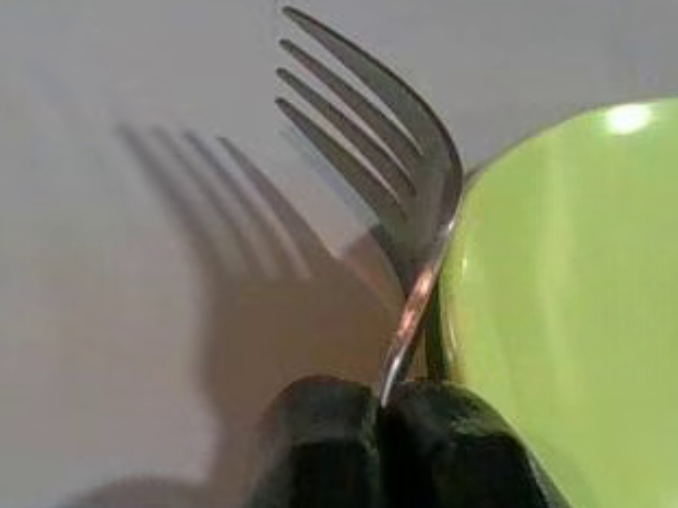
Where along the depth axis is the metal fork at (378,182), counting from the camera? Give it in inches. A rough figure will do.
~6 inches

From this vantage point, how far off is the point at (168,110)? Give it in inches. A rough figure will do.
~6 inches

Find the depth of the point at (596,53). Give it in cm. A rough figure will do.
~22 centimetres

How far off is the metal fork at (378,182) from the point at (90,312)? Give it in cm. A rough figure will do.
~6 centimetres

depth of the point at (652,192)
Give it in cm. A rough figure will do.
~18 centimetres

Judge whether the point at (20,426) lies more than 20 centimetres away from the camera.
nope

